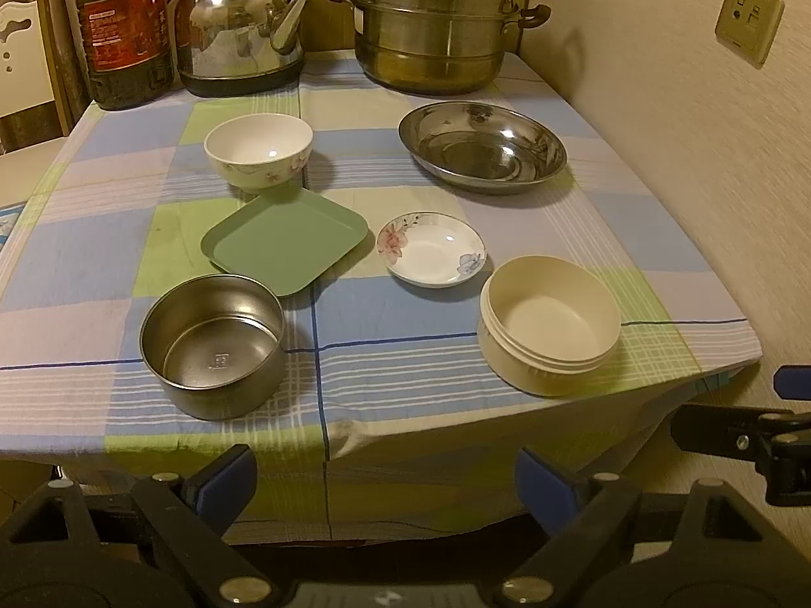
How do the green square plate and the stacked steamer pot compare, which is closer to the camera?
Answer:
The green square plate.
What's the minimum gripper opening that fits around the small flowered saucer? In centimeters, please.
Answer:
Around 10.6 cm.
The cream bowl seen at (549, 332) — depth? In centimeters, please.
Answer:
Around 41.6 cm.
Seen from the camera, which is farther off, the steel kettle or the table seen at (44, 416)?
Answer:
The steel kettle.
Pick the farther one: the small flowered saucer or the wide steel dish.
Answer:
The wide steel dish.
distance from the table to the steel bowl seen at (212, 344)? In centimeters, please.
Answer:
Around 16.7 cm.
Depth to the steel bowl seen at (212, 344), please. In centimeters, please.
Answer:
Around 38.8 cm.
